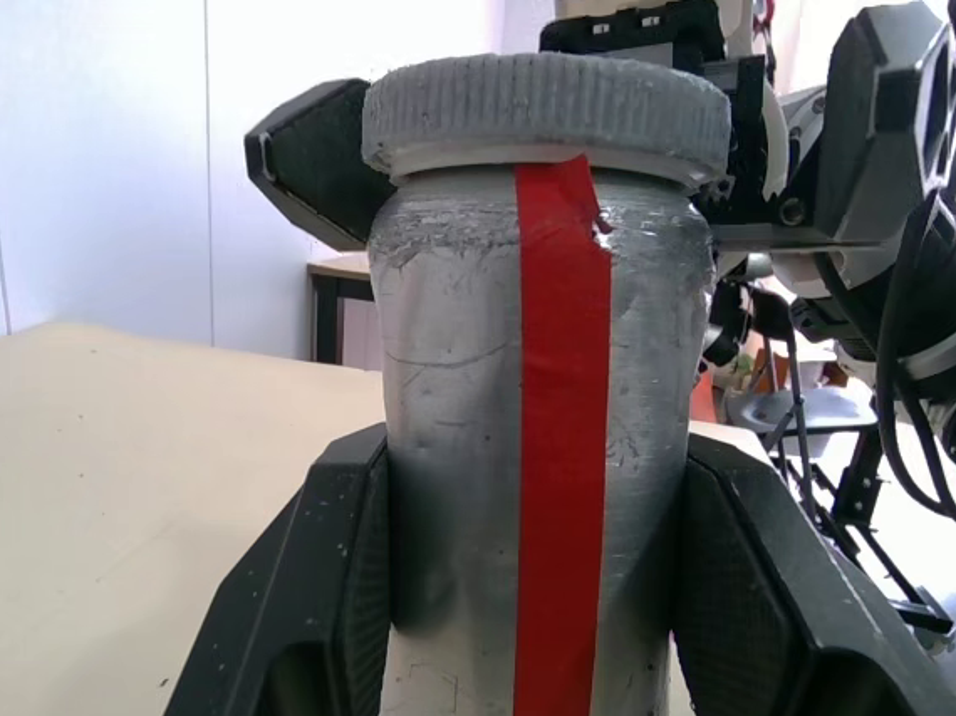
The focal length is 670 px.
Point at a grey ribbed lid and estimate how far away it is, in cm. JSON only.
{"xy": [529, 108], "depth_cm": 6.7}
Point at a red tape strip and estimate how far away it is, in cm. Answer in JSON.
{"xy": [566, 269], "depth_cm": 6.9}
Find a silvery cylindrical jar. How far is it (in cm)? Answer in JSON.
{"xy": [450, 124], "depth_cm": 7.1}
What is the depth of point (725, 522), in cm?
7.2
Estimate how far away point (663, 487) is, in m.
0.078
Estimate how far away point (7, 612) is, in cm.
31.1
